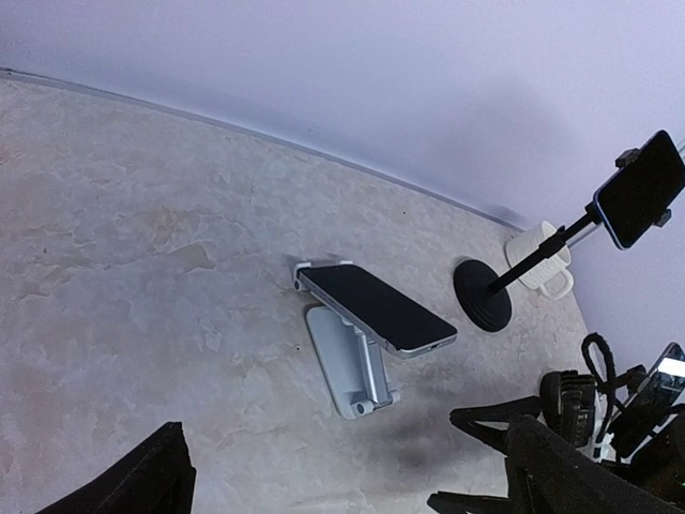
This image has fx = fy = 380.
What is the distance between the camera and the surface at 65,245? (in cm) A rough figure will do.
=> The camera is 26 centimeters from the surface at 65,245.
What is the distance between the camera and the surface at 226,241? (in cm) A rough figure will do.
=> The camera is 35 centimeters from the surface at 226,241.
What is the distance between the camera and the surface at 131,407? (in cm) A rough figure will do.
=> The camera is 23 centimeters from the surface at 131,407.
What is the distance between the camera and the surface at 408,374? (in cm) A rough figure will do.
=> The camera is 38 centimeters from the surface at 408,374.
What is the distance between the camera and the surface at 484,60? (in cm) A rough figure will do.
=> The camera is 42 centimeters from the surface at 484,60.
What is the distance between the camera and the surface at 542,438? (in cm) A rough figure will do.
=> The camera is 8 centimeters from the surface at 542,438.
